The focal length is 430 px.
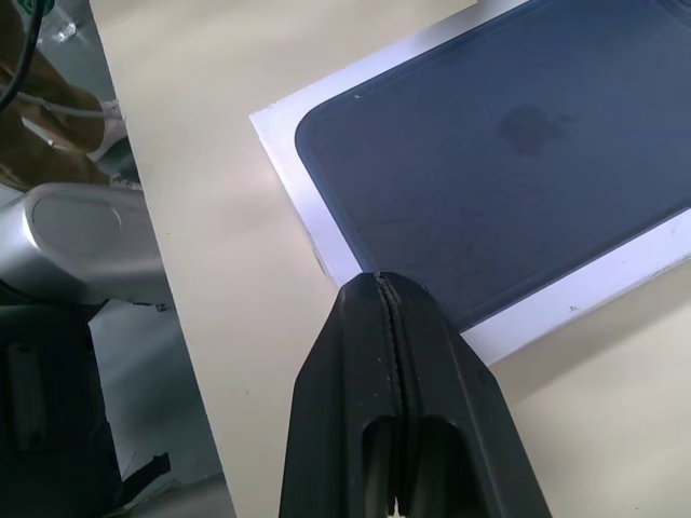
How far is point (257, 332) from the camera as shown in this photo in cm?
12.8

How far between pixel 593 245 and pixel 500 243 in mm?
21

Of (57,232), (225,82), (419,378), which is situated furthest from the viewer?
(57,232)

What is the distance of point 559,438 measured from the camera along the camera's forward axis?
0.336ft

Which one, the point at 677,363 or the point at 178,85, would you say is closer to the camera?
the point at 677,363

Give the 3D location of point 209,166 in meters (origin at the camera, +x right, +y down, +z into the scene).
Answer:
(-0.047, -0.033, 0.154)

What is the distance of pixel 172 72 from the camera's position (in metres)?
0.175

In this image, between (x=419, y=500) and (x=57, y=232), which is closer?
(x=419, y=500)

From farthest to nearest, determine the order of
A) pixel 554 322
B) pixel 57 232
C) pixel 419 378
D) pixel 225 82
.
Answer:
pixel 57 232 → pixel 225 82 → pixel 554 322 → pixel 419 378

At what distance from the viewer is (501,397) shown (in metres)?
0.064

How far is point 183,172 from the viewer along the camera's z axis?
0.156 metres

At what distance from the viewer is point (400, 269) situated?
0.102 metres

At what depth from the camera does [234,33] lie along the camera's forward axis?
176mm

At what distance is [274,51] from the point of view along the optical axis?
0.169 m

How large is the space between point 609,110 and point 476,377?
86 mm

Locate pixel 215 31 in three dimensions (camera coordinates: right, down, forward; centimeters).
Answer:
(-5.3, -9.6, 17.9)

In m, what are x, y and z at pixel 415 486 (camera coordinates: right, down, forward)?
(0.011, 0.034, 0.063)

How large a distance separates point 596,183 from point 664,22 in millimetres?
64

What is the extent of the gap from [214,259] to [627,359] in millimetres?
120

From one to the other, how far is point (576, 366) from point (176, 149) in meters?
0.149

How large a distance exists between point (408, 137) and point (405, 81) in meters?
0.019

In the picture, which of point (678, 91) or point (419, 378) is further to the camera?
point (678, 91)

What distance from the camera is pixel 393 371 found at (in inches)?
2.54
